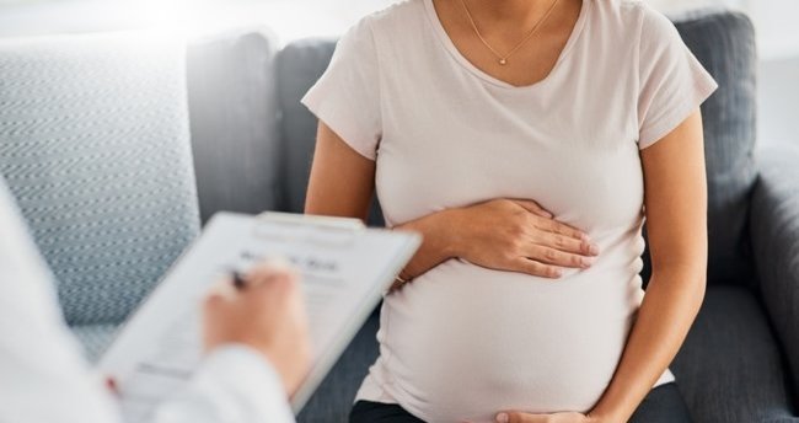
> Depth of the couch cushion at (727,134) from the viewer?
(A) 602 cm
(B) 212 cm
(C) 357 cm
B
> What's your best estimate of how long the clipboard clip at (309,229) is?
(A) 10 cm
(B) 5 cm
A
